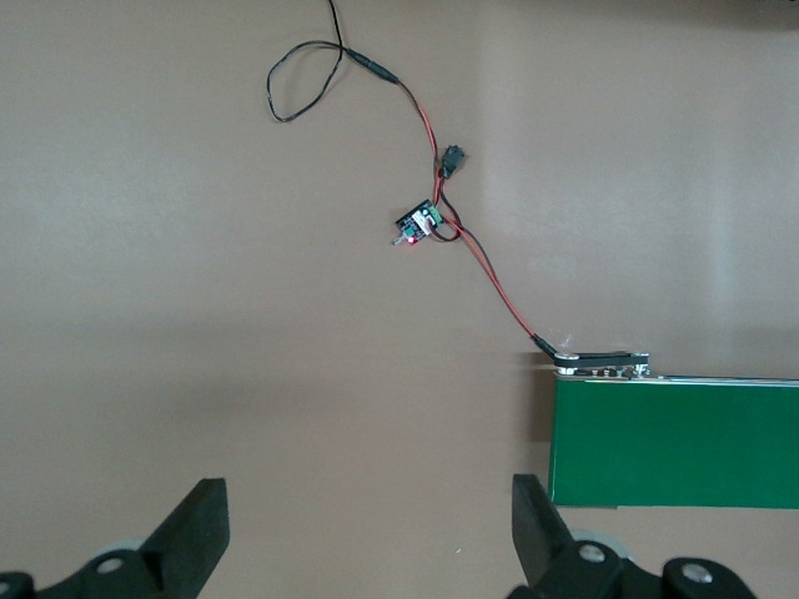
- Left/right offset of the small circuit board seen at <417, 225> with respect to the end effector, in millimetres? Number only. Positive means right.
= 27
- From where this photo was taken, how far away is the small circuit board seen at <417, 225>, in millimetres? Number only.
= 584
- Looking through the gripper camera, what's the vertical distance between the gripper's aim line and the small circuit board seen at <417, 225>, in millimetres? Number only. Use signs: + is up.
= 121
